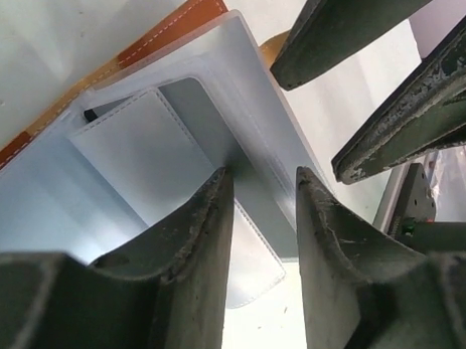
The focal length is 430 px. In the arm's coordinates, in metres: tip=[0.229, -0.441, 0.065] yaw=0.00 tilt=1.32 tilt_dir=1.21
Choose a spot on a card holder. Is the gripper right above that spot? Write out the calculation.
Card holder: at (136, 145)
Where the gripper would land: (263, 175)
Gap right in the image ≈ -0.029 m
Gap up in the image ≈ 0.010 m
Image right, in the arm's axes = (cos(yaw), sin(yaw)) = (cos(0.00), sin(0.00)) = (1.000, 0.000)
Image up, in the arm's axes = (-sin(yaw), cos(yaw)) = (0.000, 1.000)
Move = gap right × image right + gap up × image up = -0.029 × (1.000, 0.000) + 0.010 × (0.000, 1.000) = (-0.029, 0.010) m
New position = tip + move = (0.229, -0.441) + (-0.029, 0.010) = (0.200, -0.431) m
Length of the move = √((-0.029)² + 0.010²) = 0.031 m
Lined up (within 0.02 m)? 0.031 ≥ 0.02, so no
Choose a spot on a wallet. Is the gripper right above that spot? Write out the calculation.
Wallet: at (178, 113)
Where the gripper would land: (263, 175)
Gap right in the image ≈ -0.025 m
Gap up in the image ≈ 0.020 m
Image right, in the arm's axes = (cos(yaw), sin(yaw)) = (cos(0.00), sin(0.00)) = (1.000, 0.000)
Image up, in the arm's axes = (-sin(yaw), cos(yaw)) = (0.000, 1.000)
Move = gap right × image right + gap up × image up = -0.025 × (1.000, 0.000) + 0.020 × (0.000, 1.000) = (-0.025, 0.020) m
New position = tip + move = (0.229, -0.441) + (-0.025, 0.020) = (0.204, -0.421) m
Length of the move = √((-0.025)² + 0.020²) = 0.032 m
Lined up (within 0.02 m)? 0.032 ≥ 0.02, so no
